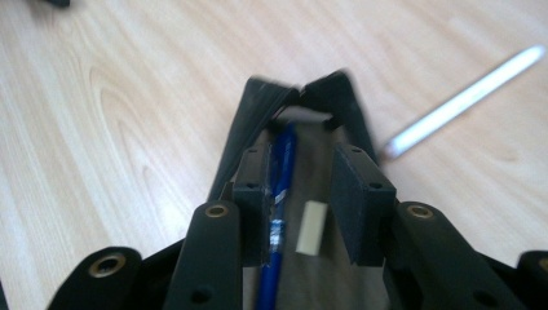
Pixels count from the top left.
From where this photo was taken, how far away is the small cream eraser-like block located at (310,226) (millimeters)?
around 181 mm
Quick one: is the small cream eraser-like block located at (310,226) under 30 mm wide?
yes
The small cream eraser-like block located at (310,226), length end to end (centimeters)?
around 3.4 cm
